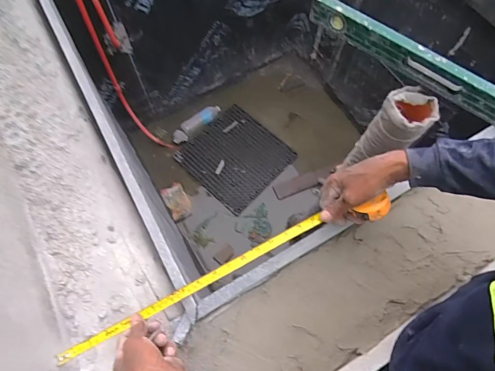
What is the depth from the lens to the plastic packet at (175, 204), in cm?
177.1
